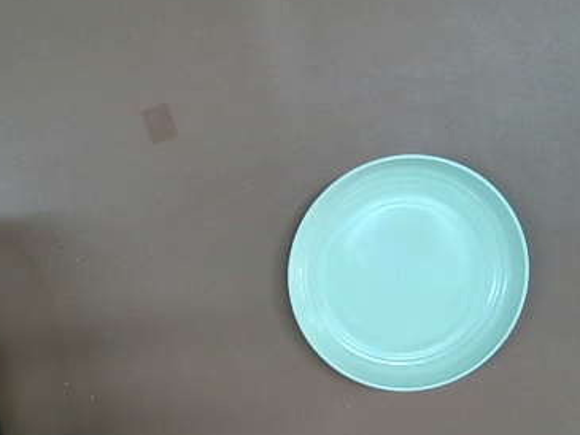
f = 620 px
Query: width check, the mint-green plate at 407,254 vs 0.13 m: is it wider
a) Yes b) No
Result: a) Yes
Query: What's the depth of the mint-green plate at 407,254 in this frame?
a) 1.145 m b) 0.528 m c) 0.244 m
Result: b) 0.528 m
